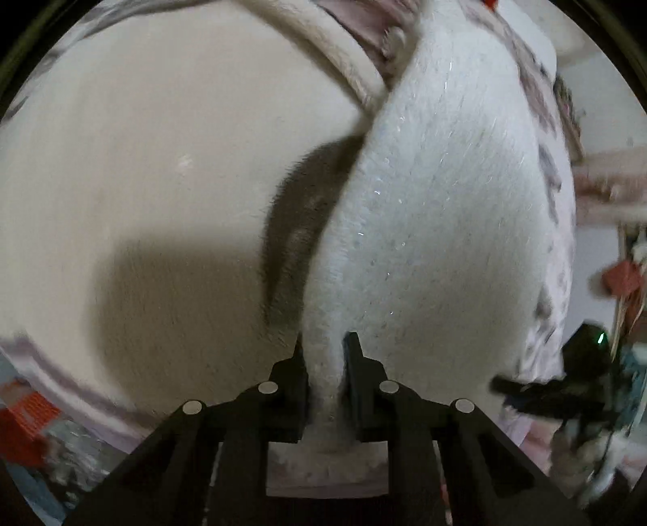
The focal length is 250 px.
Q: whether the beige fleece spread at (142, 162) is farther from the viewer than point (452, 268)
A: No
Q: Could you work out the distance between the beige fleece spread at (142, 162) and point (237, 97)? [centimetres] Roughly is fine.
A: 7 cm
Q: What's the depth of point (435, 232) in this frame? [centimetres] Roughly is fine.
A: That's 15 cm.
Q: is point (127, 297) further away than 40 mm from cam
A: Yes
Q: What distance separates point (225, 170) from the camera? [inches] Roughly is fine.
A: It's 5 in away.
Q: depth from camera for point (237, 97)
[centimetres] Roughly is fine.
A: 11 cm from the camera.
